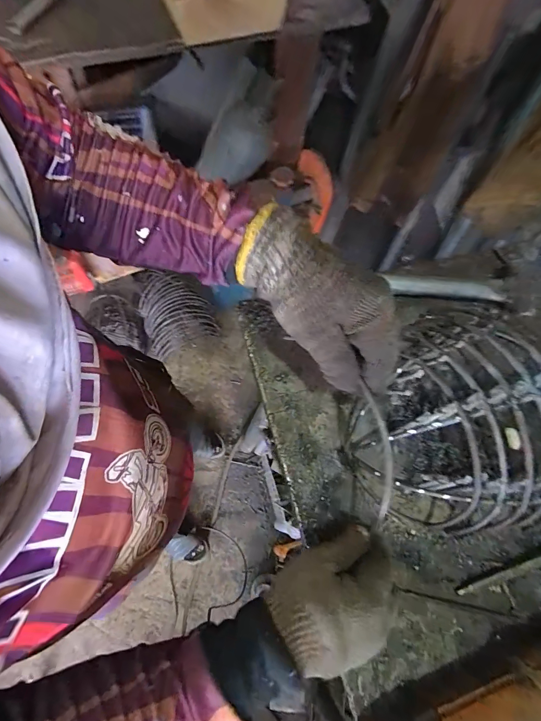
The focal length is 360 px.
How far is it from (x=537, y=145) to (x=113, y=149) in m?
0.993

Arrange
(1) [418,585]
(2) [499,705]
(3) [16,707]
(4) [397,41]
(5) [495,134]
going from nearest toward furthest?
(3) [16,707] → (2) [499,705] → (1) [418,585] → (4) [397,41] → (5) [495,134]

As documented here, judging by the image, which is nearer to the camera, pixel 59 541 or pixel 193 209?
pixel 59 541

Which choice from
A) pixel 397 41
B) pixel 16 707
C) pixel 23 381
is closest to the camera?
pixel 23 381

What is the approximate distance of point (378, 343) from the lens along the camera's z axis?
0.966ft

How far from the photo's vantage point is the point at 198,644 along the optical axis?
9.65 inches

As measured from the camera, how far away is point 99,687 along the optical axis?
21.5cm

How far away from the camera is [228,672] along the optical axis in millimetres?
230

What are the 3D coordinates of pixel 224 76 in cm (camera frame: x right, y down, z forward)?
(-16.1, -87.1, 124.7)

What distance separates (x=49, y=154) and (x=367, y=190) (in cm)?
100.3

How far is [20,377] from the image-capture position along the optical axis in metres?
0.175

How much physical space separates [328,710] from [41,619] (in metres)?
1.128

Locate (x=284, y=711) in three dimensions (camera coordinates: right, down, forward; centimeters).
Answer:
(3.9, 101.6, 91.5)

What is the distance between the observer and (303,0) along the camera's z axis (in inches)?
33.68

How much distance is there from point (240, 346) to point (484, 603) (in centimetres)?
112.8

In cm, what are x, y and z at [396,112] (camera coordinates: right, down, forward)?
(26.6, -53.3, 91.6)

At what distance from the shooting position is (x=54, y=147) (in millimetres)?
254

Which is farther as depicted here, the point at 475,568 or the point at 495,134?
the point at 495,134

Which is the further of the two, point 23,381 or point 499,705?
point 499,705

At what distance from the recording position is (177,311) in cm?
128.5

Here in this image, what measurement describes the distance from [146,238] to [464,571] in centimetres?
45.4

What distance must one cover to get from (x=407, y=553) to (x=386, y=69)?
1.070 meters

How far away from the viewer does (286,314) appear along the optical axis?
0.293m
